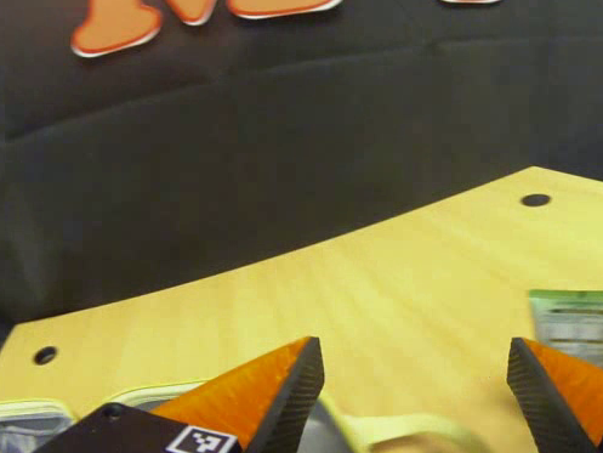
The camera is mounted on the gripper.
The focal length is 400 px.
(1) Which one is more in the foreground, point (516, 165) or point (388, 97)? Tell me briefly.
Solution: Point (388, 97) is the nearer one.
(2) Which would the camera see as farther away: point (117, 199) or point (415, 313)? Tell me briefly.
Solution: Looks like point (117, 199).
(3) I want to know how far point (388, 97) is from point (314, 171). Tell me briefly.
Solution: It's about 6.5 in.
